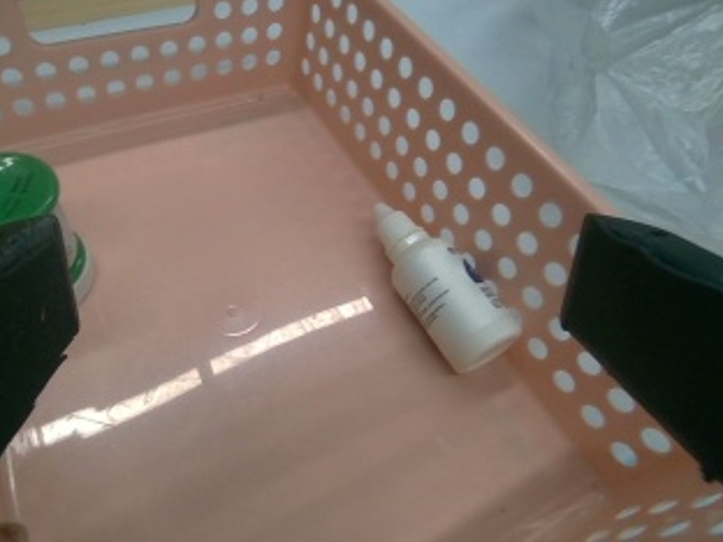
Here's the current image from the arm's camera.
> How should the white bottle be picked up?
Gently, around its body, without squeezing hard
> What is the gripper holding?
Nothing
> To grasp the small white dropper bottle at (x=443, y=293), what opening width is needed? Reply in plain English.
roughly 29 mm
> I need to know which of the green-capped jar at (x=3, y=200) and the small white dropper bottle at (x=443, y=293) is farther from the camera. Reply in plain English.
The small white dropper bottle is further.
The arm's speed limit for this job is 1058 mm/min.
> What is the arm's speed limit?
1058 mm/min
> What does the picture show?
Two dark gripper fingers are over a pinkish-orange plastic basket with a small white bottle lying inside and a green-topped container partly in view at the left.
